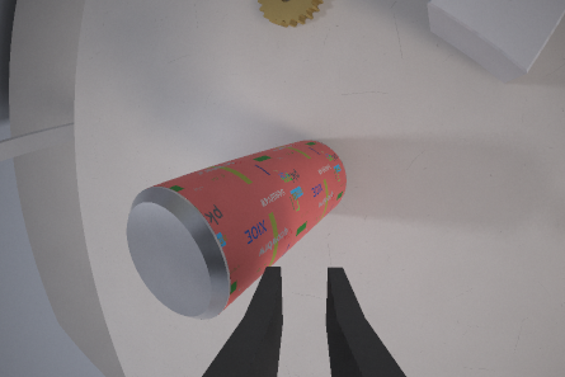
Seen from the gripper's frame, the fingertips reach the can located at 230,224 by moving 2.4cm to the left, 2.4cm up and 0.5cm forward.
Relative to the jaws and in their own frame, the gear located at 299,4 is 0.4cm to the left, 14.1cm up and 10.5cm forward.
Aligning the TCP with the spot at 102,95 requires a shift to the left.
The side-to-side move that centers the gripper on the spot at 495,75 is 10.9cm to the right.
